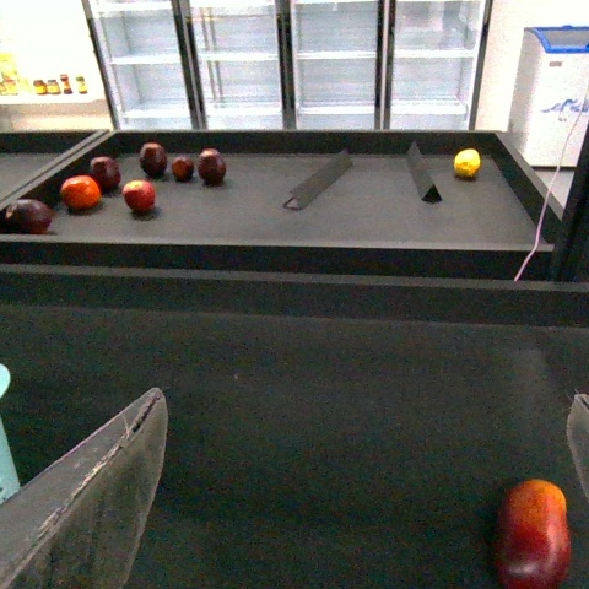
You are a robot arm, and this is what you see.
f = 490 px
Question: In the wrist cam, what up/down offset separates the end effector's pointing axis from the apple located at column 533, row 534? Roughly is fine.
Answer: 0.34 meters down

Question: Lateral shift needed to align the end effector with the apple located at column 533, row 534? Roughly is fine.
Answer: 0.18 meters to the right

